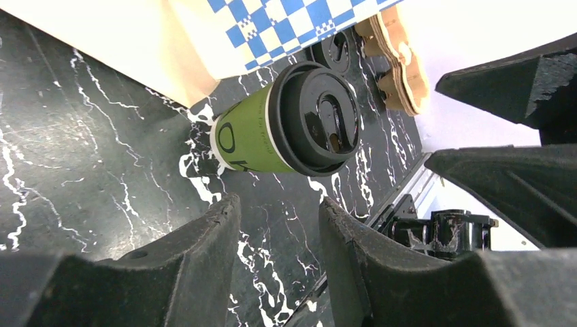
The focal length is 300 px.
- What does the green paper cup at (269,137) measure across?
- 7.6 centimeters
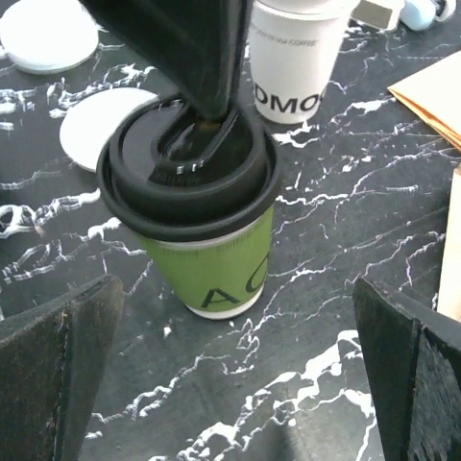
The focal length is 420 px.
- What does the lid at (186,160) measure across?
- 6.9 centimeters
